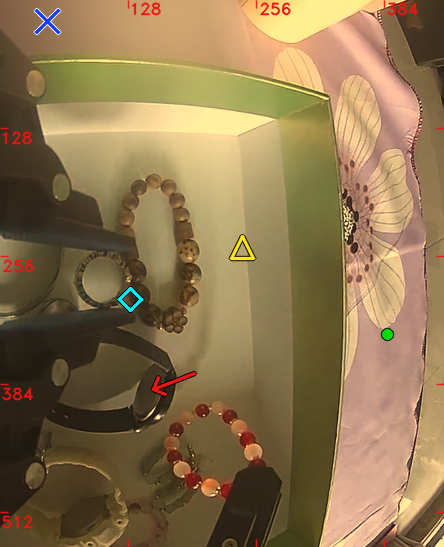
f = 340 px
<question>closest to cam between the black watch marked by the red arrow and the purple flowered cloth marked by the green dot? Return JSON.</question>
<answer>{"value": "black watch"}</answer>
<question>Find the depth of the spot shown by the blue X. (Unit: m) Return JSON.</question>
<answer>{"value_m": 0.125}</answer>
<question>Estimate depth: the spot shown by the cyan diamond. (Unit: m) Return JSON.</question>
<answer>{"value_m": 0.165}</answer>
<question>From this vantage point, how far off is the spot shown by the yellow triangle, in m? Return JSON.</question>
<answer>{"value_m": 0.196}</answer>
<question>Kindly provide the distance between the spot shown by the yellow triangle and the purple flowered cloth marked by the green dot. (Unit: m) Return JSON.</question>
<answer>{"value_m": 0.186}</answer>
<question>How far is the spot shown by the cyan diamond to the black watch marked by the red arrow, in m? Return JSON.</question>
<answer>{"value_m": 0.046}</answer>
